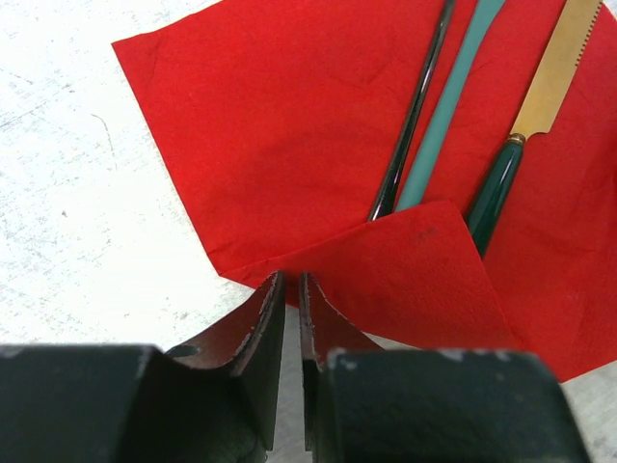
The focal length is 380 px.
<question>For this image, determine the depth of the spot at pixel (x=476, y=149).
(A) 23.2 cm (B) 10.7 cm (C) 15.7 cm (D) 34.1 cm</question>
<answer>C</answer>
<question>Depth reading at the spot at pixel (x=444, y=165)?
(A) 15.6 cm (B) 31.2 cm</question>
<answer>A</answer>
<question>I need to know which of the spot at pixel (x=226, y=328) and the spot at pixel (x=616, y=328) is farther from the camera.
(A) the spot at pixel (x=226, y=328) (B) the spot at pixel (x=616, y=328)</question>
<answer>B</answer>
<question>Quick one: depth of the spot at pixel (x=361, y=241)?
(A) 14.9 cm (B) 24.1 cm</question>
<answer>A</answer>
